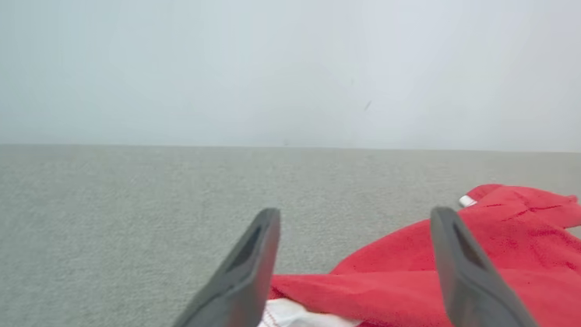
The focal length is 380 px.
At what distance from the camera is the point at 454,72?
598 millimetres

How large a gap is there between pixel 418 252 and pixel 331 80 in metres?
0.372

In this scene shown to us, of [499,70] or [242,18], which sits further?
[499,70]

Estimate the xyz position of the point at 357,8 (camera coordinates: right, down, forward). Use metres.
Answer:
(0.093, -0.211, 0.528)

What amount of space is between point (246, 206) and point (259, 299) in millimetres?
232

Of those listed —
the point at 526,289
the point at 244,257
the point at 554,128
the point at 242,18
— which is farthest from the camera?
the point at 554,128

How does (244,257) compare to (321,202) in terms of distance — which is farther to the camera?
(321,202)

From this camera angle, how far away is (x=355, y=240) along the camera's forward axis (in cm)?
29.0

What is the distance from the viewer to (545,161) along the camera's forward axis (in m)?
0.493

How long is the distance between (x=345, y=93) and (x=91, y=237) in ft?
1.346

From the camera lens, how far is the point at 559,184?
16.71 inches

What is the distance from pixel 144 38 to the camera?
1.654 feet

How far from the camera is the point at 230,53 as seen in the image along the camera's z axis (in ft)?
1.734

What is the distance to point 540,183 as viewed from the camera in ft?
1.381

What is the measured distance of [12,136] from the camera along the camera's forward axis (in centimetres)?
52.9

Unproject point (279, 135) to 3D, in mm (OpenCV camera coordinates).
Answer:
(-15, -43, 596)

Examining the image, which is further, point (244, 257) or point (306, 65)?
point (306, 65)

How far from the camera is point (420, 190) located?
0.374 metres

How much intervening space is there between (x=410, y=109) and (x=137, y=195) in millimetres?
451

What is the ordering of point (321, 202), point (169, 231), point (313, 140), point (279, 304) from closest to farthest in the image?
point (279, 304) < point (169, 231) < point (321, 202) < point (313, 140)

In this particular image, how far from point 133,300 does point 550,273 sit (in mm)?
281

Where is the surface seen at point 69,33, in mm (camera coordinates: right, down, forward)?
(-251, -148, 488)

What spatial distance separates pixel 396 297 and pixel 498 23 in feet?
1.820
